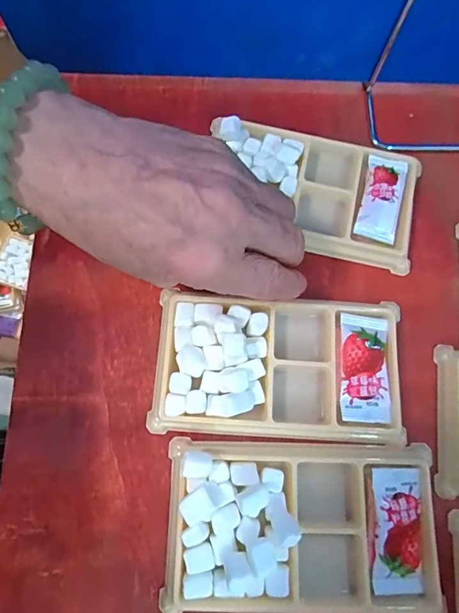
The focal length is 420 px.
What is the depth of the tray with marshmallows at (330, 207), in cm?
25.9
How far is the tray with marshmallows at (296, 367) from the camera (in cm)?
22.5
